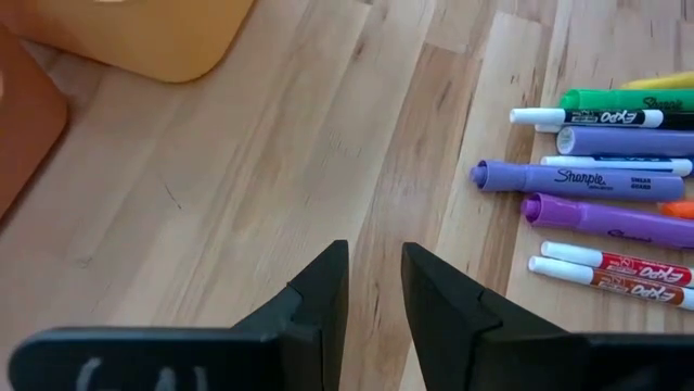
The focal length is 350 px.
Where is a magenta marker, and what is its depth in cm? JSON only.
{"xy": [553, 212], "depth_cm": 19.7}
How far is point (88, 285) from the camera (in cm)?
18.4
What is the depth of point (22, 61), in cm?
17.1
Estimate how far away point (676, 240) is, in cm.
19.6
